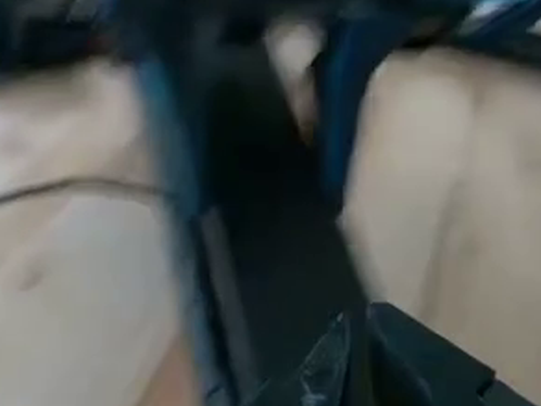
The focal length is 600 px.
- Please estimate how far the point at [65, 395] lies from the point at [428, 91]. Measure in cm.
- ~38.6 cm.
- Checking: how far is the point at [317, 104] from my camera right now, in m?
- ~0.239 m.
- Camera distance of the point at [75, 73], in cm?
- ~48.6 cm.
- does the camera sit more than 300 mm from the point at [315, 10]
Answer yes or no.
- No.
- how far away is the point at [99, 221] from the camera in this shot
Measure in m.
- ~0.347 m.
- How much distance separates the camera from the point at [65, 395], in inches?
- ~10.1 in.
